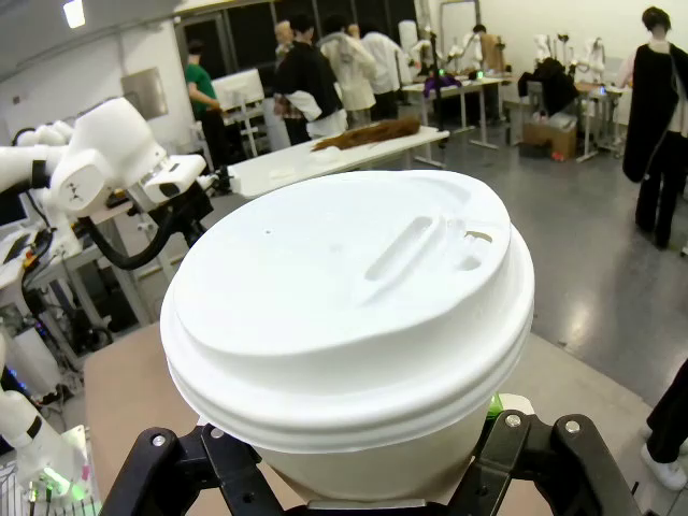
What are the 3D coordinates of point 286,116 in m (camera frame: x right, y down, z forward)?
(-0.507, -1.322, 3.260)

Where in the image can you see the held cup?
(355, 457)

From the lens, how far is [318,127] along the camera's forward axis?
3.06 metres

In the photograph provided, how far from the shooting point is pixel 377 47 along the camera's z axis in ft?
14.38

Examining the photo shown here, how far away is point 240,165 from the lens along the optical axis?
6.640 feet

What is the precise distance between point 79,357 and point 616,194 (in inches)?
176.25

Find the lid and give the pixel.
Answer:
(348, 312)

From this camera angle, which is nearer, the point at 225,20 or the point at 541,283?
the point at 541,283

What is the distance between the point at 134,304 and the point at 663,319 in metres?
3.07

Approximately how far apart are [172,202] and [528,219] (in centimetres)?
291.5

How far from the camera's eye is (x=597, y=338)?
1.73 meters

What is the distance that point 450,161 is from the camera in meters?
4.24

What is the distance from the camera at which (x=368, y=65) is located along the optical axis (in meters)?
3.34

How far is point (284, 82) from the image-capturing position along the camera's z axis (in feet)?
9.09

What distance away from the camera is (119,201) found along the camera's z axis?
1.86 meters

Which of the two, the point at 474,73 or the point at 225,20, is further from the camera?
the point at 225,20

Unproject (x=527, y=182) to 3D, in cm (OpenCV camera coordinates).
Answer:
(178.8, -82.3, 347.8)

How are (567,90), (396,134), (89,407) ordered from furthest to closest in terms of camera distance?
(567,90)
(396,134)
(89,407)

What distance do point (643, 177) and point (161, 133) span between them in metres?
6.33
